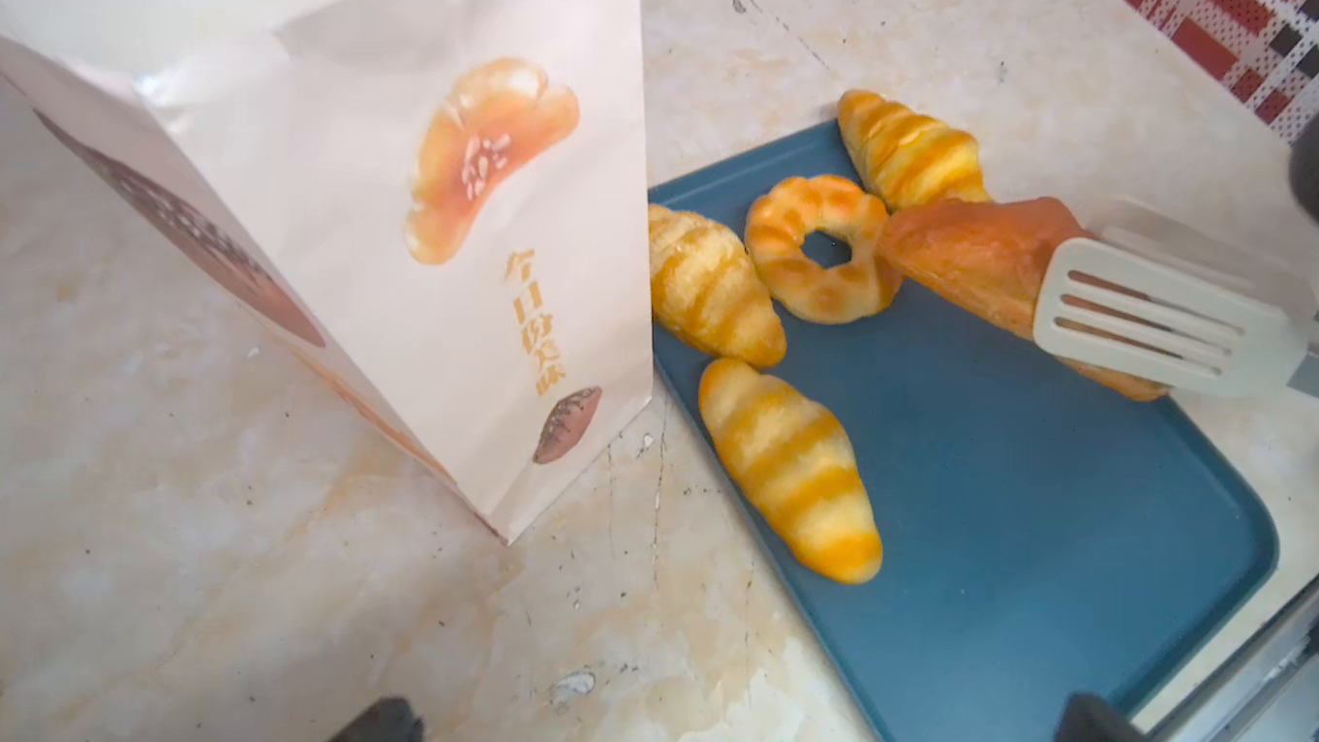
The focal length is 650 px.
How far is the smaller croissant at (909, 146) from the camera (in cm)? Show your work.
Physical span ≈ 8.3 cm
Edges: (850, 152), (976, 140)
Span in pixels = sqrt((976 - 850)^2 + (152 - 140)^2) = 127 px
Depth = focal length * physical span / span in pixels = 650 * 8.3 / 127 = 42.5 cm
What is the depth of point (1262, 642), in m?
0.354
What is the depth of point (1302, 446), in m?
0.418
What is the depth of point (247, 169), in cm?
11.7
